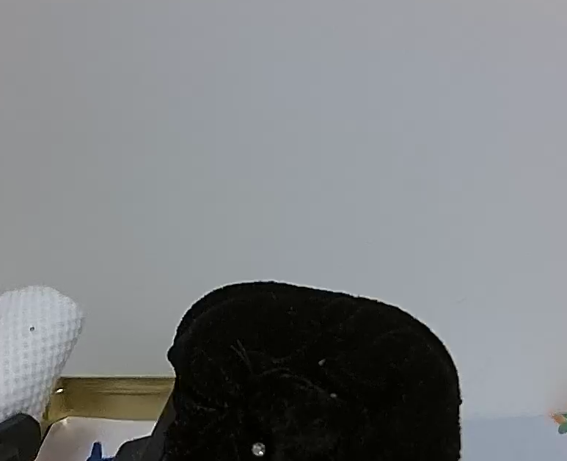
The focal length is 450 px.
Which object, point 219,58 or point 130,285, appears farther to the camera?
point 130,285

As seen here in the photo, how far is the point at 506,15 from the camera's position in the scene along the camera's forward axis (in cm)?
23.5

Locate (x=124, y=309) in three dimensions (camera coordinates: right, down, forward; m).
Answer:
(-0.116, 0.056, 0.310)

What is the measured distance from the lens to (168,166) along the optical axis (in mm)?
279

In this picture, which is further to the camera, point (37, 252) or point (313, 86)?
point (37, 252)

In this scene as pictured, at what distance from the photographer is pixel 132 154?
0.278 meters

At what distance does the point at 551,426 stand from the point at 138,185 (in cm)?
37.3

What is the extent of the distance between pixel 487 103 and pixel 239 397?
0.247 metres

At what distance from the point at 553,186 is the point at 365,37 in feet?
0.509

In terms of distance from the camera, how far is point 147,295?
30.6 centimetres

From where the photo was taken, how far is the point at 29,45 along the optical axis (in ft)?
0.847

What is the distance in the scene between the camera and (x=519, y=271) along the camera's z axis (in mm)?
280

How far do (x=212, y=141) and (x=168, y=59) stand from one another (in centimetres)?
6.0

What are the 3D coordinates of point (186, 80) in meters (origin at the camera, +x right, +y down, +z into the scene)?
(-0.058, -0.093, 0.263)

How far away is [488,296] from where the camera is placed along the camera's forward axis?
11.24 inches

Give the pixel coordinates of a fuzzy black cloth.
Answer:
(312,456)

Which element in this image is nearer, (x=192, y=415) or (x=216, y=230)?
(x=192, y=415)

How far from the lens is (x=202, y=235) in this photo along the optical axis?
290 millimetres
